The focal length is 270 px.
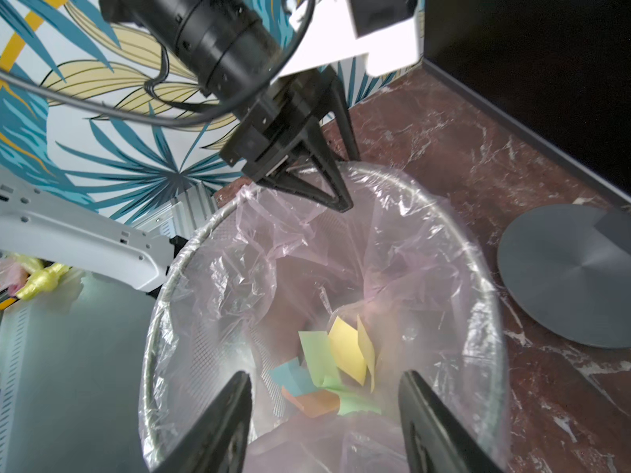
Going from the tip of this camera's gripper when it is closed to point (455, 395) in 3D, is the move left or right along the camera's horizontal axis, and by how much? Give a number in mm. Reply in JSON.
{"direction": "right", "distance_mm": 76}

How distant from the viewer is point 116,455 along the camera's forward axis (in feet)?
1.440

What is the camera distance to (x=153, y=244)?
36.7 cm

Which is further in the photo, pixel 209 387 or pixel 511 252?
pixel 511 252

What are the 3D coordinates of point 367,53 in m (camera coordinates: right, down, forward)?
(0.029, -0.097, 0.148)

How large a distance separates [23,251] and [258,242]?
0.793 ft

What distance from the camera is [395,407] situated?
0.276 meters

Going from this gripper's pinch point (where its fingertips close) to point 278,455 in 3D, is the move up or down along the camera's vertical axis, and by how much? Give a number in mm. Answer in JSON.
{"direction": "down", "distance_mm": 94}

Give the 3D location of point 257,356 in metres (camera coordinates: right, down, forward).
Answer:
(-0.059, 0.113, 0.273)

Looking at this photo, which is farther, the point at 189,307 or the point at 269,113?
the point at 189,307

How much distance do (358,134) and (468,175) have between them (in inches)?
10.10

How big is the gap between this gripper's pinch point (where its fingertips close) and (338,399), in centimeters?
19.6

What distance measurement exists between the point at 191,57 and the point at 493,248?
1.493 feet

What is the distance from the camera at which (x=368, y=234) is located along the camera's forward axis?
0.245 m

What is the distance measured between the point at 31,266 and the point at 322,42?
0.859m

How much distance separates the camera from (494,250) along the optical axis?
41.2 cm

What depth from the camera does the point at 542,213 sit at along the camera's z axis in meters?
0.404

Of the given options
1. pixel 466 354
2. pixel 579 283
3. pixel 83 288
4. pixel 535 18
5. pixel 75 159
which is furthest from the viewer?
pixel 83 288

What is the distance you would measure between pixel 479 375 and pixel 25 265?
93.0cm

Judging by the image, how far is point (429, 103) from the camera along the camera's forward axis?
0.596 m

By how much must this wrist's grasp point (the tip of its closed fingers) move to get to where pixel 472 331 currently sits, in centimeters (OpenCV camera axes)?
(8.3, 0.0, 4.9)

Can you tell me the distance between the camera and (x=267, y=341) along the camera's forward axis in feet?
0.962

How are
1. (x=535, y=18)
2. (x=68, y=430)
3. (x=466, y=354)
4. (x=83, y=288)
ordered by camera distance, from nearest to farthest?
(x=466, y=354) → (x=535, y=18) → (x=68, y=430) → (x=83, y=288)

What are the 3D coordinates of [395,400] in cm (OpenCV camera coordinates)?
(8.6, 16.3, 28.3)

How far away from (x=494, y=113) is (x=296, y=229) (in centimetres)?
27.5

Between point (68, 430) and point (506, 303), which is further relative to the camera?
point (68, 430)

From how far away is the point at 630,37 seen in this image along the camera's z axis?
174mm
